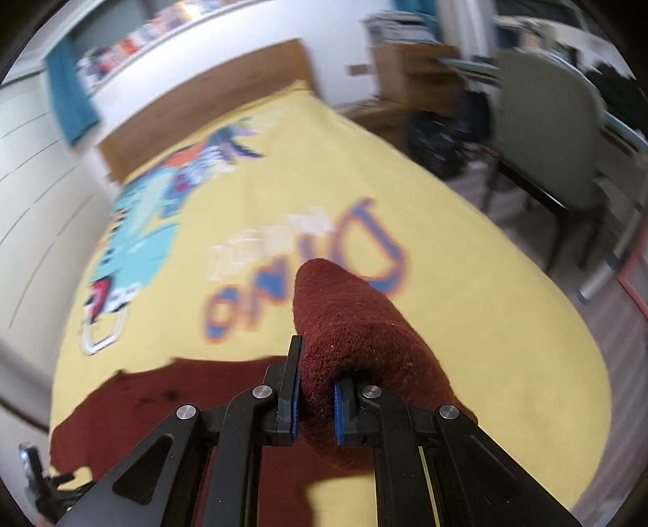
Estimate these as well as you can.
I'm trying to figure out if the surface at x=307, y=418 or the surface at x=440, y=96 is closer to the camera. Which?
The surface at x=307, y=418 is closer.
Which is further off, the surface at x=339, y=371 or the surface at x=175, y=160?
That would be the surface at x=175, y=160.
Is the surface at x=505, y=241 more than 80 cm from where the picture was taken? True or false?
false
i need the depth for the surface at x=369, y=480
Roughly 20.0 cm from the viewpoint.
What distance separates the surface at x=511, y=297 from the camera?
28.1 cm.
